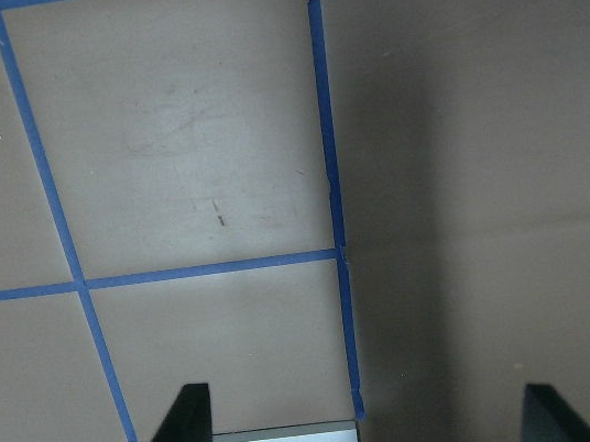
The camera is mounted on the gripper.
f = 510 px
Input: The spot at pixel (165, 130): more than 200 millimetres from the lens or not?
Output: yes
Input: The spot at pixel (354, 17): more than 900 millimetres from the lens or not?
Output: no
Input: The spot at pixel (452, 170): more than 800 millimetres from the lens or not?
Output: no
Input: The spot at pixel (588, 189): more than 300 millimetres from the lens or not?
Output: yes
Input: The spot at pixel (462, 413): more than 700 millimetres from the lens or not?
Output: no
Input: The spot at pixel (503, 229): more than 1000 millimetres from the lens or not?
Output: no
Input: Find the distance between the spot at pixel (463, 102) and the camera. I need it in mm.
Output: 415
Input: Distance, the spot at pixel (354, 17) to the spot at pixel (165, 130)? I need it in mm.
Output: 175
